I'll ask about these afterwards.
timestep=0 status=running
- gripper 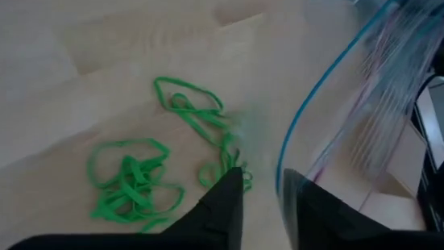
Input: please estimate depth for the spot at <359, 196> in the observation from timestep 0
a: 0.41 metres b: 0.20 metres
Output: a
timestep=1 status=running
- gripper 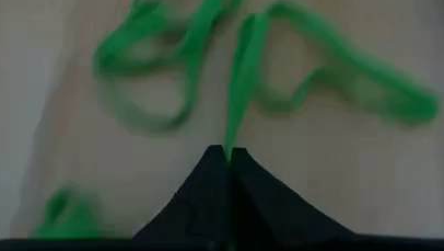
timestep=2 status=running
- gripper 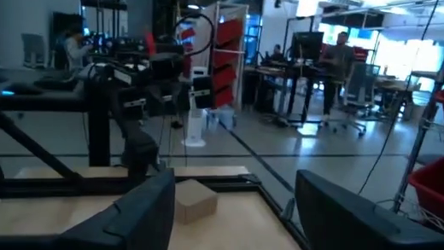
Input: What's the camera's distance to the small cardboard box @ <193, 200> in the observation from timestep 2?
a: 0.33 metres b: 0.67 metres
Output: b
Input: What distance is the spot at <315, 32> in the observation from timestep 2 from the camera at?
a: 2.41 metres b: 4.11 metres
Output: b
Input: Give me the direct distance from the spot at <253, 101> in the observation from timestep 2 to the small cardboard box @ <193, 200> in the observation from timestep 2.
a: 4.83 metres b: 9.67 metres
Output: a
